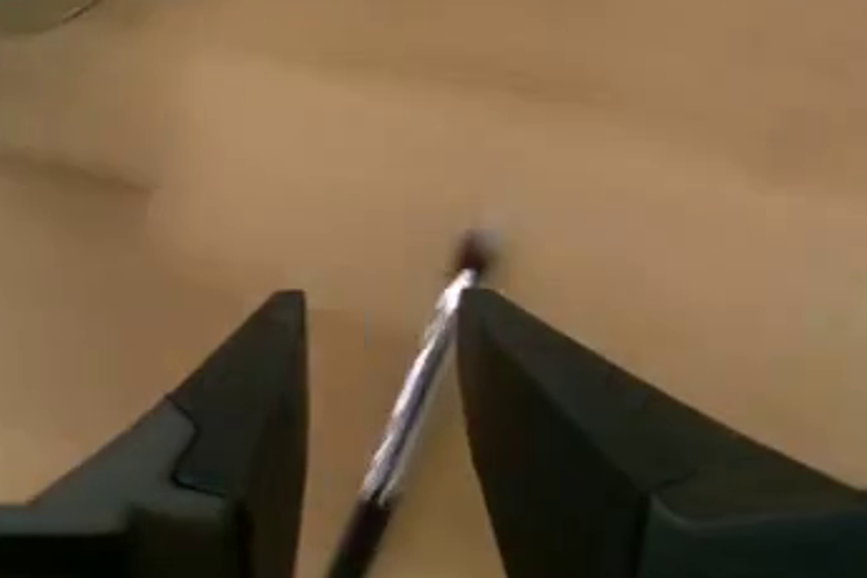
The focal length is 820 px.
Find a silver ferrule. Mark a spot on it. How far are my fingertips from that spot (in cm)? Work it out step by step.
Where the fingertips would meet: pixel (397, 332), depth ≈ 10.9 cm
Silver ferrule: pixel (400, 441), depth ≈ 15.1 cm
Ahead = object depth - fingertip depth = 15.1 - 10.9 = 4.2 cm
Right of the fingertips ≈ 0.5 cm
Down from the fingertips ≈ 2.7 cm
Total distance = sqrt(ahead^2 + right^2 + down^2) = sqrt(4.2^2 + 0.5^2 + 2.7^2) = 5.0 cm
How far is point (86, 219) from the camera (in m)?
0.176
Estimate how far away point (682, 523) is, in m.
0.055
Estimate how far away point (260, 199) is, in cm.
16.8
